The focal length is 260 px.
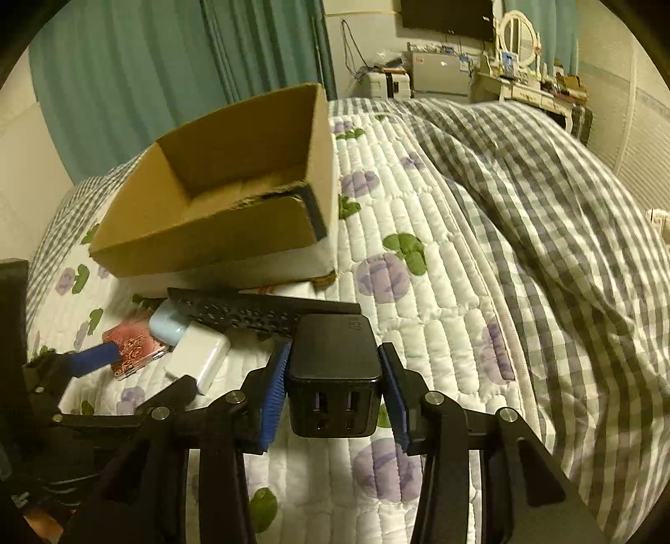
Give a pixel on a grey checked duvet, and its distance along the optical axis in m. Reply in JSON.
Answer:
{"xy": [545, 218], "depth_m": 0.156}

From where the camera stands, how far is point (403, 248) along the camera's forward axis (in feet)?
0.697

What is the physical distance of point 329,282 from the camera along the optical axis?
0.712 feet

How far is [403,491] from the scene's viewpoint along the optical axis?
115 mm

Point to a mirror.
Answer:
[519,42]

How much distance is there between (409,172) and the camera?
26.0 centimetres

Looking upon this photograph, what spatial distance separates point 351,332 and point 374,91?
171.8 centimetres

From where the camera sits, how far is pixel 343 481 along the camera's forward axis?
0.421ft

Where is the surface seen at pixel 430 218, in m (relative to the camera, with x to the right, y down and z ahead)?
(0.087, -0.057, 0.218)

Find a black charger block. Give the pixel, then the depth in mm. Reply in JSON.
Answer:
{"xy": [335, 368], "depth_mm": 97}

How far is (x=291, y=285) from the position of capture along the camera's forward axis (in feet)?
0.659

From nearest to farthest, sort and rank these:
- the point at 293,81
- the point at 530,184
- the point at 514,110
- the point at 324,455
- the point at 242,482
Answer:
the point at 242,482, the point at 324,455, the point at 530,184, the point at 514,110, the point at 293,81

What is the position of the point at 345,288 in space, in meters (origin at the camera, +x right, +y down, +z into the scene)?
(0.009, 0.006, 0.214)

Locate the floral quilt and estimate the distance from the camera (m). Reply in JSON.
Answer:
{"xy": [419, 260], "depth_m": 0.202}

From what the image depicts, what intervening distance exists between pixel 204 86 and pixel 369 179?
6.558 feet

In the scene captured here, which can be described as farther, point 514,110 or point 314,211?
point 514,110

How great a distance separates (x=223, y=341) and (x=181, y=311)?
4.4 centimetres

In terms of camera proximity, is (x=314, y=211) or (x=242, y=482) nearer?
(x=242, y=482)

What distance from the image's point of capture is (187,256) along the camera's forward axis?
15.7 centimetres

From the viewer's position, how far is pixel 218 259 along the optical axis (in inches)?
6.41

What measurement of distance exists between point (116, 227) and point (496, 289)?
343mm
